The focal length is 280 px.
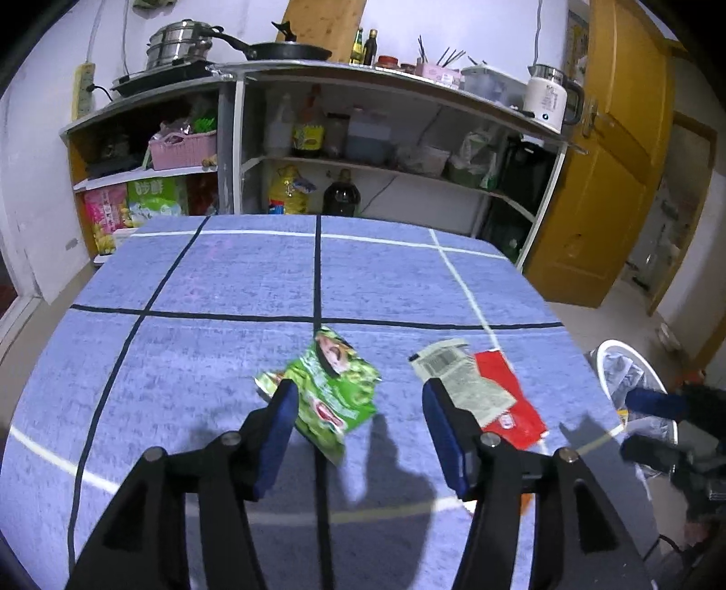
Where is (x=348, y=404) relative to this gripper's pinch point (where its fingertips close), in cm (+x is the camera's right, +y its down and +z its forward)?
(-0.6, 2.0, 2.8)

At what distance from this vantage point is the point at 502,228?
1067 millimetres

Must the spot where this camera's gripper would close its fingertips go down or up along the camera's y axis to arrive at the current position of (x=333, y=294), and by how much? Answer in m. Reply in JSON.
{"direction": "up", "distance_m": 0.051}

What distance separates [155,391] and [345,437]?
13.4cm

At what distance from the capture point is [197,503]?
0.349ft

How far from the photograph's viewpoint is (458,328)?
253 millimetres

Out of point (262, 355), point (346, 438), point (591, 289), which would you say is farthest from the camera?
point (591, 289)

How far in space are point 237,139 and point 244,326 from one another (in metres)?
0.67

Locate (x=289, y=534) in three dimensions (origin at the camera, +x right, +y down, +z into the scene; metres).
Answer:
(-0.036, 0.116, 0.107)

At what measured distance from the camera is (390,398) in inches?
7.33

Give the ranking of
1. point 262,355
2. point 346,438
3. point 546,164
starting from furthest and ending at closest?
1. point 546,164
2. point 262,355
3. point 346,438

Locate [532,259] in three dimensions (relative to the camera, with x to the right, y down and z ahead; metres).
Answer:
(0.725, -0.218, 0.991)

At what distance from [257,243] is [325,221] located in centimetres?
10.7

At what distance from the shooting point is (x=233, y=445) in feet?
0.23

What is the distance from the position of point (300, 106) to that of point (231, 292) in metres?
0.89

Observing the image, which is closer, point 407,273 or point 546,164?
point 407,273

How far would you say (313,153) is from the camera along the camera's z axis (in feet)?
2.94

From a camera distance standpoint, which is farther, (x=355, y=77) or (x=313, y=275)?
(x=355, y=77)

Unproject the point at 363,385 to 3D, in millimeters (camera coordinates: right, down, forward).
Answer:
(3, 47, 175)

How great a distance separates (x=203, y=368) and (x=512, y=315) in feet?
1.02

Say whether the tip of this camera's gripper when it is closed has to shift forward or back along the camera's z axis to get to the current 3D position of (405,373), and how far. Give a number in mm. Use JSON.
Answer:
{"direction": "forward", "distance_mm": 74}

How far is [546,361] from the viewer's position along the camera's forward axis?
0.778 feet

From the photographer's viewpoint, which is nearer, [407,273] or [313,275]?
[313,275]

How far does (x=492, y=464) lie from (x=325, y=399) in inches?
4.15

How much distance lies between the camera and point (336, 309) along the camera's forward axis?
9.68 inches

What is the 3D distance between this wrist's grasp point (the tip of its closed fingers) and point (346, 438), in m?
0.05

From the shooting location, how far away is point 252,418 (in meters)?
0.09
